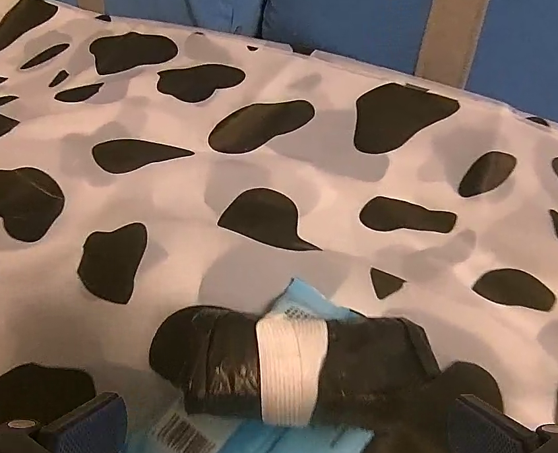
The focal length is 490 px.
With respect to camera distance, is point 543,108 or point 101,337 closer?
point 101,337

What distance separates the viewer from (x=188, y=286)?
25.6 centimetres

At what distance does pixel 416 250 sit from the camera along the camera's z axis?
0.292 metres

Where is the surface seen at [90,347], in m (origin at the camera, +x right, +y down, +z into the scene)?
(-0.093, 0.057, 0.223)

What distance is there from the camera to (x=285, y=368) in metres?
0.169

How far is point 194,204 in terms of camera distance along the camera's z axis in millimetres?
306

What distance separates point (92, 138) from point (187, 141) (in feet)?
0.231

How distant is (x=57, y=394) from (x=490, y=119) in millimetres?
353

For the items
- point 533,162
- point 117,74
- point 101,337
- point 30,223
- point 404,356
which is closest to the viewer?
point 404,356

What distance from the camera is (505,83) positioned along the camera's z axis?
14.14 inches

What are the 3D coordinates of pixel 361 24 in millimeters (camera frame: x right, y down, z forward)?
(70, -178, 403)

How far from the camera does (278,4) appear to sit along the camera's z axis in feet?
1.461

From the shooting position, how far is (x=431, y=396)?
0.671ft

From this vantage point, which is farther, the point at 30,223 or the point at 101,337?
the point at 30,223

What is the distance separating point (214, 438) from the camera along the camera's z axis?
18.3cm

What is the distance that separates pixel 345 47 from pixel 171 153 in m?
0.192

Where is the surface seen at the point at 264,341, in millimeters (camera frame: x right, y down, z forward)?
(-5, 41, 175)

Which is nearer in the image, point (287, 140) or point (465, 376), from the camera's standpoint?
point (465, 376)

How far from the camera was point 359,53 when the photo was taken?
0.415 meters

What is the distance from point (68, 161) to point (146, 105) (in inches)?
3.32

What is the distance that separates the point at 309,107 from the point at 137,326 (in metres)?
0.233

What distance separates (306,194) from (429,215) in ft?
0.271

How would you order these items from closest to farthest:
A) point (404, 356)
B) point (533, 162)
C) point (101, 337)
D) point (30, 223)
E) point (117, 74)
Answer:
point (404, 356)
point (101, 337)
point (30, 223)
point (533, 162)
point (117, 74)
